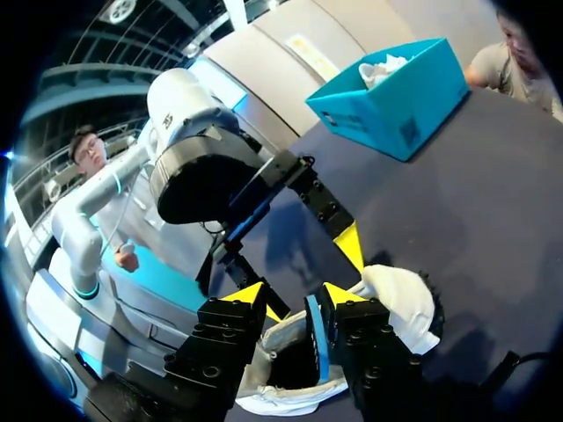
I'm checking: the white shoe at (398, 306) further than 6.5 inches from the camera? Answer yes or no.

No

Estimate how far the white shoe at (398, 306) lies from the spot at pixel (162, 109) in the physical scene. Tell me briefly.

11.0 inches or so.

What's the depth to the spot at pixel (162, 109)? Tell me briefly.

Roughly 5.8 inches from the viewpoint.

